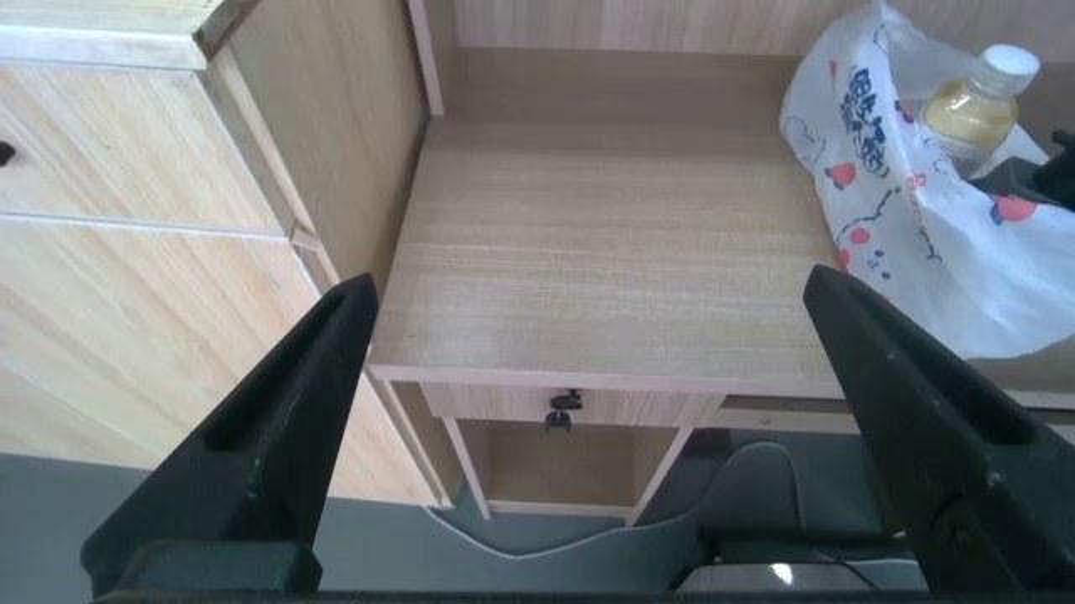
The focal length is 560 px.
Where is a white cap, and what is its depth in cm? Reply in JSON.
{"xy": [1005, 67], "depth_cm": 38.9}
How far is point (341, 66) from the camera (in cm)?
41.7
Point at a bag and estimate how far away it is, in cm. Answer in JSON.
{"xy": [958, 250], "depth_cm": 38.2}
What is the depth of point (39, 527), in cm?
108.0
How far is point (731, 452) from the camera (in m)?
1.10
